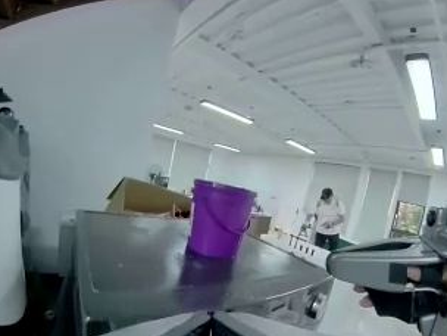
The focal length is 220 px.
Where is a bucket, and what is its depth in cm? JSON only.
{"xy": [218, 215], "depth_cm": 49.8}
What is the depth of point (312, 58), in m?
2.146
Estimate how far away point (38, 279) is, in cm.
129.9
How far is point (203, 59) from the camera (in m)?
2.449
